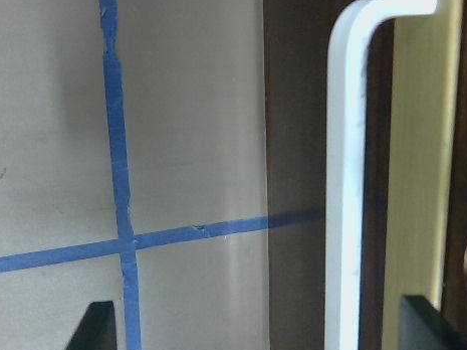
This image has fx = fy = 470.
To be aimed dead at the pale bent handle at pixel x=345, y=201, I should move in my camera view up.
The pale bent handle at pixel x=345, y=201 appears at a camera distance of 6 inches.
